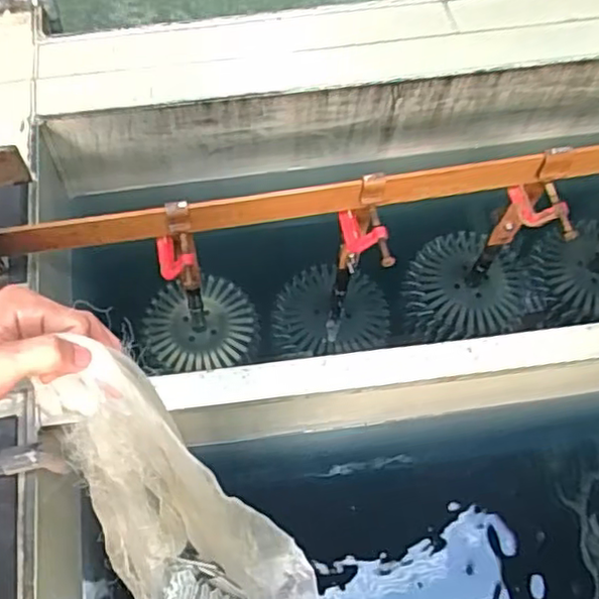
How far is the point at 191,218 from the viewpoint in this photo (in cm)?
86.4

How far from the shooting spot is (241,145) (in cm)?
121.6

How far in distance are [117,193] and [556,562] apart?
3.240 feet

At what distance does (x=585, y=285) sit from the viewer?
4.296 feet

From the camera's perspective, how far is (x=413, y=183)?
91.1 cm

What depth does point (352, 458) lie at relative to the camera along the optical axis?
52.26 inches

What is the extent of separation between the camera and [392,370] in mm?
883

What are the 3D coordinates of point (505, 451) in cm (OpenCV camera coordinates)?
(39.6, 29.5, 130.6)

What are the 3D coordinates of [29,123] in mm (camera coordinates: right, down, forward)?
(-444, -290, 1044)

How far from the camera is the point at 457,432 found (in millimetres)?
1282

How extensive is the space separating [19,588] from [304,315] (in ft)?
2.332

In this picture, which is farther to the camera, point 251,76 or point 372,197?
point 251,76

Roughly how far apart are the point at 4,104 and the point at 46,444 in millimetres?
614

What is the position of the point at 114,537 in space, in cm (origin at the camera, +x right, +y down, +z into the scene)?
(-18.2, 23.5, 62.4)

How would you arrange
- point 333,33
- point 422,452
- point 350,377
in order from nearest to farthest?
1. point 350,377
2. point 333,33
3. point 422,452

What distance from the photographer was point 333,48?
1.167m

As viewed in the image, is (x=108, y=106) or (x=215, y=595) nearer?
(x=215, y=595)

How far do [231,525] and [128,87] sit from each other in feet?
2.620

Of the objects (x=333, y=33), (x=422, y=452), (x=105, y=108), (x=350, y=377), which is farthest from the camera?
(x=422, y=452)

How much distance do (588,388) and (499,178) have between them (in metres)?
0.394

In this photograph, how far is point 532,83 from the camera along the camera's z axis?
46.81 inches

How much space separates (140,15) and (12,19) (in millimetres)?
253
